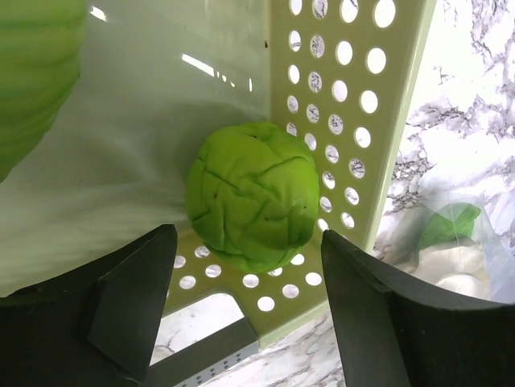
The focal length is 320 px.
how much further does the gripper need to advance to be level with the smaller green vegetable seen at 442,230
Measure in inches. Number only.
3.9

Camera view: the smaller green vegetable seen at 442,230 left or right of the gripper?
right

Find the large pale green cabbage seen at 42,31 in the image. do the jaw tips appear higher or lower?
lower

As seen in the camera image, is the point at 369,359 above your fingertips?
no

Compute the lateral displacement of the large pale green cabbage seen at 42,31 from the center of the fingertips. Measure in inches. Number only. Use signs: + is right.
-1.6

